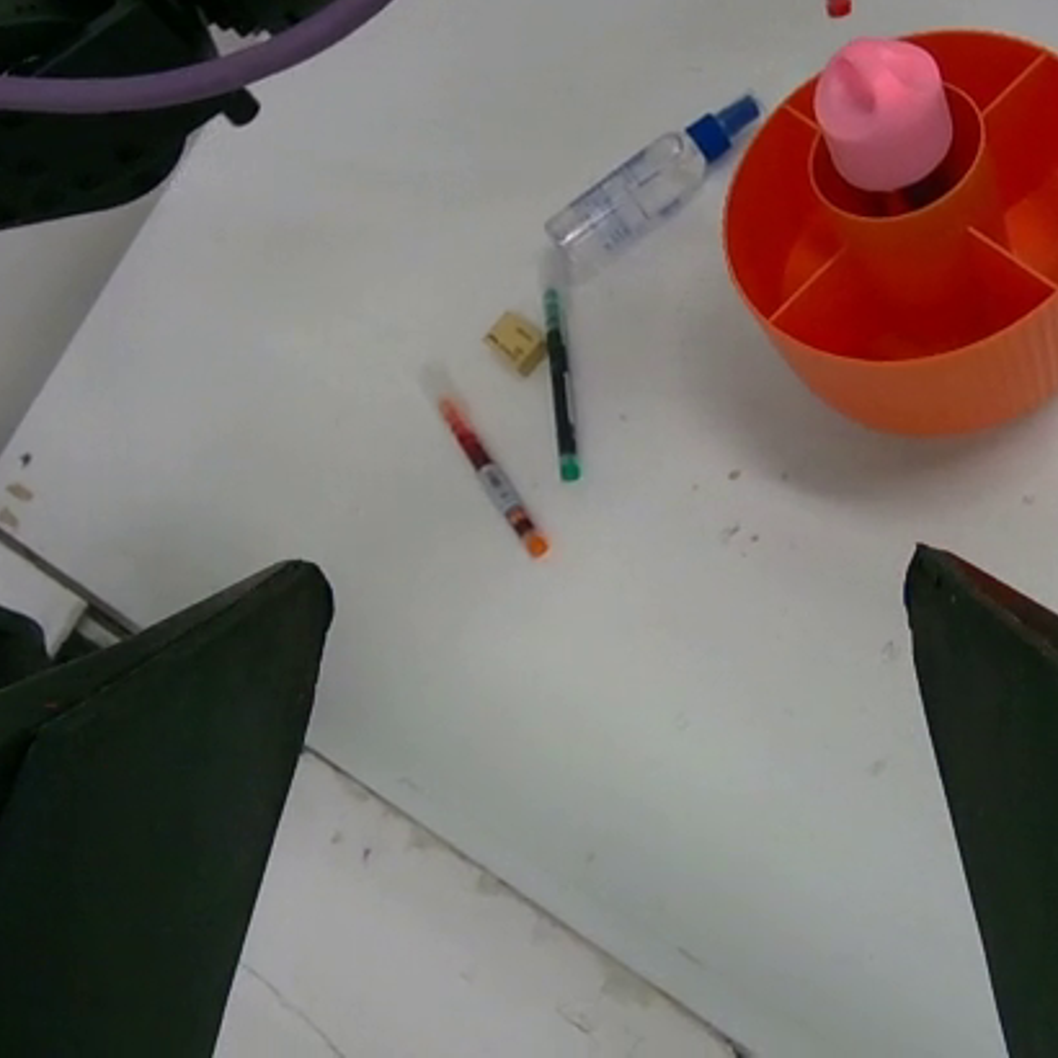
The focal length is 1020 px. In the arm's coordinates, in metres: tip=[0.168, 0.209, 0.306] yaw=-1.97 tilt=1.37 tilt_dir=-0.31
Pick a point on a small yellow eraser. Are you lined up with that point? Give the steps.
Small yellow eraser: at (512, 344)
Where the gripper would land if lowered vertically: (948, 814)
Offset right in the picture: about -0.190 m
Offset up in the picture: about 0.245 m
Picture right, in the arm's axes = (cos(yaw), sin(yaw)) = (cos(-1.97), sin(-1.97)) = (-0.389, -0.921)
Picture up, in the arm's axes = (-sin(yaw), cos(yaw)) = (0.921, -0.389)
Move = offset right * picture right + offset up * picture up = -0.190 * (-0.389, -0.921) + 0.245 * (0.921, -0.389) = (0.300, 0.080) m
New position = tip + move = (0.168, 0.209) + (0.300, 0.080) = (0.468, 0.289) m
Distance to move = sqrt(0.300^2 + 0.080^2) = 0.310 m
Lined up (within 0.02 m)? 0.310 >= 0.02, so no
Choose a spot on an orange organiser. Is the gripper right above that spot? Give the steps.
Orange organiser: at (956, 362)
Where the gripper would land if lowered vertically: (948, 814)
Offset right in the picture: about 0.037 m
Offset up in the picture: about 0.136 m
Picture right, in the arm's axes = (cos(yaw), sin(yaw)) = (cos(-1.97), sin(-1.97)) = (-0.389, -0.921)
Picture up, in the arm's axes = (-sin(yaw), cos(yaw)) = (0.921, -0.389)
Move = offset right * picture right + offset up * picture up = 0.037 * (-0.389, -0.921) + 0.136 * (0.921, -0.389) = (0.111, -0.087) m
New position = tip + move = (0.168, 0.209) + (0.111, -0.087) = (0.279, 0.122) m
Distance to move = sqrt(0.111^2 + (-0.087)^2) = 0.141 m
Lined up (within 0.02 m)? 0.141 >= 0.02, so no
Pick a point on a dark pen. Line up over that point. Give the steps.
Dark pen: at (561, 372)
Where the gripper would land if lowered vertically: (948, 814)
Offset right in the picture: about -0.163 m
Offset up in the picture: about 0.224 m
Picture right, in the arm's axes = (cos(yaw), sin(yaw)) = (cos(-1.97), sin(-1.97)) = (-0.389, -0.921)
Picture up, in the arm's axes = (-sin(yaw), cos(yaw)) = (0.921, -0.389)
Move = offset right * picture right + offset up * picture up = -0.163 * (-0.389, -0.921) + 0.224 * (0.921, -0.389) = (0.270, 0.063) m
New position = tip + move = (0.168, 0.209) + (0.270, 0.063) = (0.438, 0.272) m
Distance to move = sqrt(0.270^2 + 0.063^2) = 0.277 m
Lined up before the move (within 0.02 m)? 0.277 >= 0.02, so no
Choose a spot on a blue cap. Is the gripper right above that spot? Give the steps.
Blue cap: at (708, 138)
Where the gripper would land if lowered vertically: (948, 814)
Offset right in the picture: about -0.071 m
Offset up in the picture: about 0.334 m
Picture right, in the arm's axes = (cos(yaw), sin(yaw)) = (cos(-1.97), sin(-1.97)) = (-0.389, -0.921)
Picture up, in the arm's axes = (-sin(yaw), cos(yaw)) = (0.921, -0.389)
Move = offset right * picture right + offset up * picture up = -0.071 * (-0.389, -0.921) + 0.334 * (0.921, -0.389) = (0.335, -0.065) m
New position = tip + move = (0.168, 0.209) + (0.335, -0.065) = (0.503, 0.144) m
Distance to move = sqrt(0.335^2 + (-0.065)^2) = 0.341 m
Lined up (within 0.02 m)? 0.341 >= 0.02, so no
